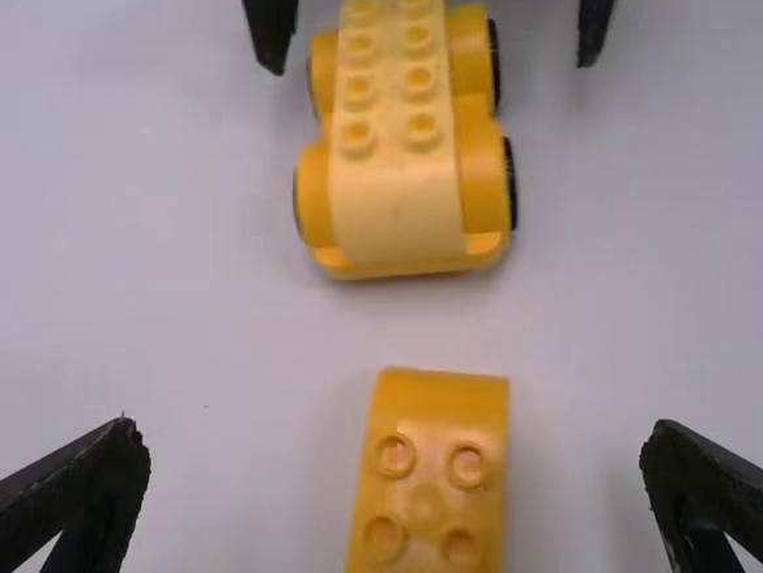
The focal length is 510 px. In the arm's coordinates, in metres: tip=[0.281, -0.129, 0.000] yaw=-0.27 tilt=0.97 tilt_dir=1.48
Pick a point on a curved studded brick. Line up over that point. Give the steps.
Curved studded brick: at (427, 487)
Going straight down, the gripper lands at: (409, 460)
Offset right in the image: about 0.004 m
Offset up in the image: about -0.005 m
Image right, in the arm's axes = (cos(yaw), sin(yaw)) = (cos(-0.27), sin(-0.27)) = (0.964, -0.267)
Image up, in the arm's axes = (-sin(yaw), cos(yaw)) = (0.267, 0.964)
Move = offset right * image right + offset up * image up = 0.004 * (0.964, -0.267) + (-0.005) * (0.267, 0.964) = (0.003, -0.006) m
New position = tip + move = (0.281, -0.129) + (0.003, -0.006) = (0.284, -0.135) m
Distance to move = sqrt(0.003^2 + (-0.006)^2) = 0.007 m
Lined up already (within 0.02 m)? 0.007 < 0.02, so yes
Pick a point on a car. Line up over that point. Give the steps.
Car: at (396, 156)
Going straight down, the gripper lands at: (409, 460)
Offset right in the image: about 0.002 m
Offset up in the image: about 0.068 m
Image right, in the arm's axes = (cos(yaw), sin(yaw)) = (cos(-0.27), sin(-0.27)) = (0.964, -0.267)
Image up, in the arm's axes = (-sin(yaw), cos(yaw)) = (0.267, 0.964)
Move = offset right * image right + offset up * image up = 0.002 * (0.964, -0.267) + 0.068 * (0.267, 0.964) = (0.020, 0.065) m
New position = tip + move = (0.281, -0.129) + (0.020, 0.065) = (0.301, -0.064) m
Distance to move = sqrt(0.020^2 + 0.065^2) = 0.068 m
Lined up already (within 0.02 m)? 0.068 >= 0.02, so no
